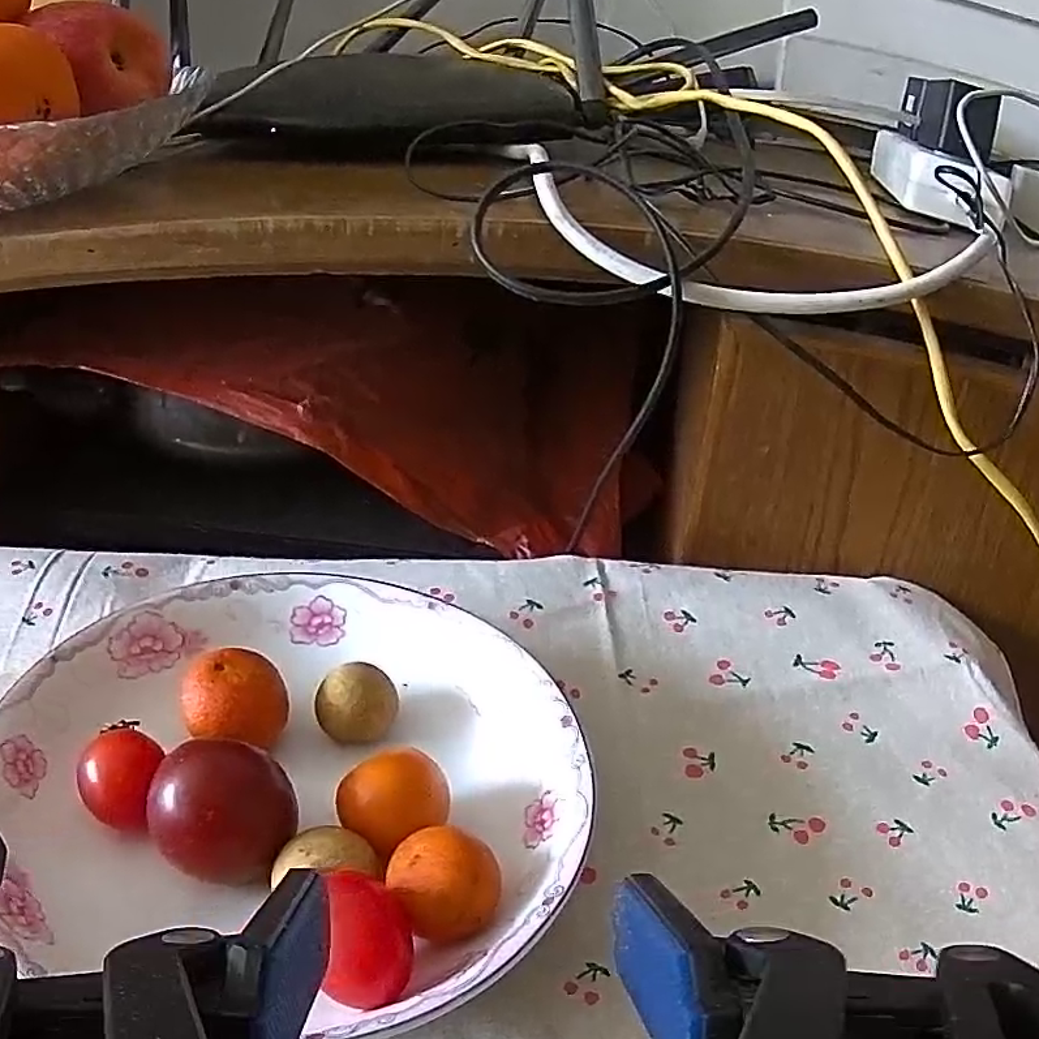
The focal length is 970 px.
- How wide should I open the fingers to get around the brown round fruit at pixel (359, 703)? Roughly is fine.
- 3 centimetres
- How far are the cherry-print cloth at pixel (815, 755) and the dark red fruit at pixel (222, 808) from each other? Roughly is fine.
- 19 centimetres
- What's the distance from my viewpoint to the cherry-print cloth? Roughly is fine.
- 31 centimetres
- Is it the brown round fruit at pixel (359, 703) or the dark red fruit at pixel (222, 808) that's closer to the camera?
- the dark red fruit
